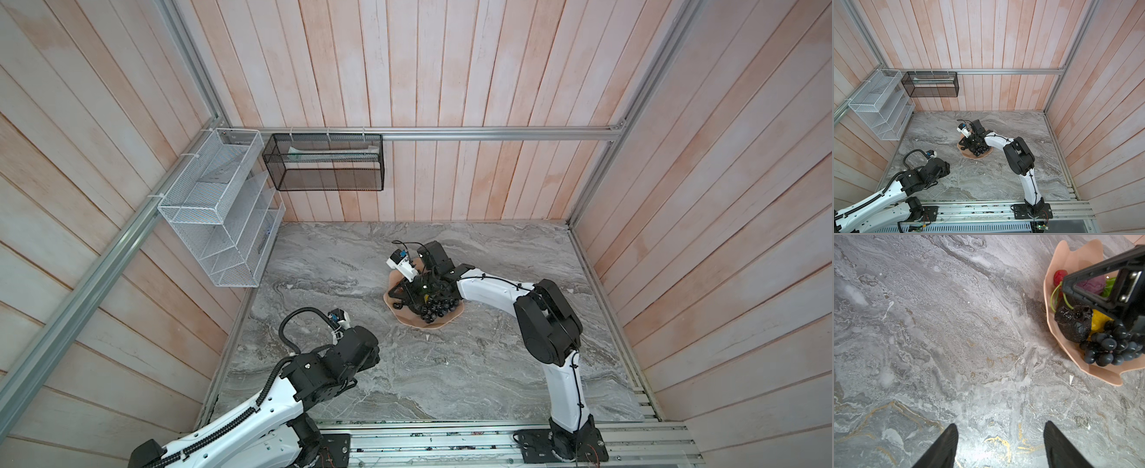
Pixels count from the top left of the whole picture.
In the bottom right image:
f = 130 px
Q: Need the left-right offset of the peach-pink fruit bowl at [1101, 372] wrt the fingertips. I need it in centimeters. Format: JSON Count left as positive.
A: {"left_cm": -17.3}
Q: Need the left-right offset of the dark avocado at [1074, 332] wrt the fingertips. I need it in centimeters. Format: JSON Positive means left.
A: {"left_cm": -13.5}
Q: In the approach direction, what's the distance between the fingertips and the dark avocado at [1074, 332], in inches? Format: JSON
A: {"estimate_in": 6.4}
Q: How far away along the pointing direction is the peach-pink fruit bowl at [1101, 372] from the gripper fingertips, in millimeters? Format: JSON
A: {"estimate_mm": 123}
